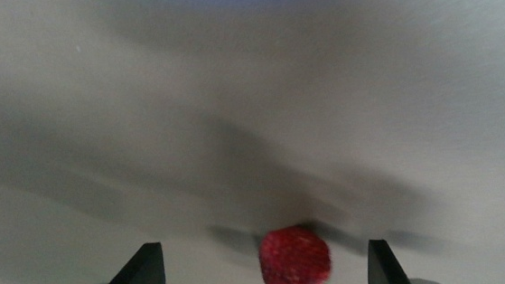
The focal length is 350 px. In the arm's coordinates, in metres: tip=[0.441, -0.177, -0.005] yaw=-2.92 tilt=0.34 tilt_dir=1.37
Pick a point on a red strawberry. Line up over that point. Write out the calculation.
Red strawberry: at (294, 256)
Going straight down, the gripper lands at: (266, 268)
Offset right in the picture ≈ 0.014 m
Offset up in the picture ≈ 0.016 m
Picture right, in the arm's axes = (cos(yaw), sin(yaw)) = (cos(-2.92), sin(-2.92)) = (-0.976, -0.220)
Picture up, in the arm's axes = (-sin(yaw), cos(yaw)) = (0.220, -0.976)
Move = offset right × picture right + offset up × picture up = 0.014 × (-0.976, -0.220) + 0.016 × (0.220, -0.976) = (-0.010, -0.019) m
Goal = tip + move = (0.441, -0.177) + (-0.010, -0.019) = (0.431, -0.196) m
Length of the move = √((-0.010)² + (-0.019)²) = 0.021 m
Already lined up (within 0.02 m)? 0.021 ≥ 0.02, so no
